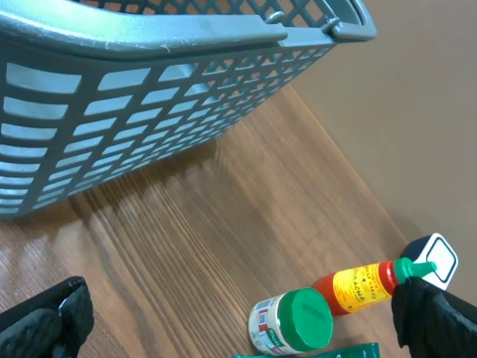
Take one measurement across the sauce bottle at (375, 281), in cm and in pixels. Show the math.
Actual size ~ 4.8 cm
Opposite edges: (370, 265), (382, 300)
Size in the image = sqrt((382 - 370)**2 + (300 - 265)**2) = 37 px
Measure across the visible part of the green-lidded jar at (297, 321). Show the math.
Actual size ~ 9.9 cm
Opposite edges: (250, 332), (331, 314)
Size in the image = sqrt((331 - 250)**2 + (332 - 314)**2) = 83 px
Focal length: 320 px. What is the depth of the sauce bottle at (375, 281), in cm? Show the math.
Depth = focal length * actual size / size in the image = 320 * 4.8 / 37 = 41.5 cm
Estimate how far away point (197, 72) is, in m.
0.20
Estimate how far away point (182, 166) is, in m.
0.46
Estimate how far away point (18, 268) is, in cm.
28.6
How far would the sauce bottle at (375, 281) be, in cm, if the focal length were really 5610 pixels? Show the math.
Depth = focal length * actual size / size in the image = 5610 * 4.8 / 37 = 727.8 cm
